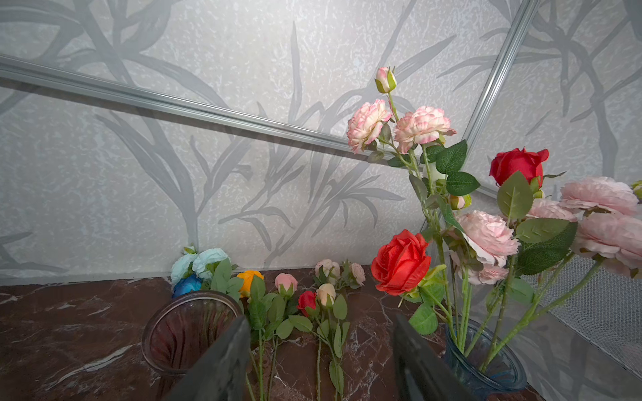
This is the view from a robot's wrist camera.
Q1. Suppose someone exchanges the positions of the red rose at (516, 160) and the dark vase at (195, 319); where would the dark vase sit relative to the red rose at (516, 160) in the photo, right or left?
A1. Right

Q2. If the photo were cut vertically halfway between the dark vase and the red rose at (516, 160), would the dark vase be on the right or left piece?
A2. Left

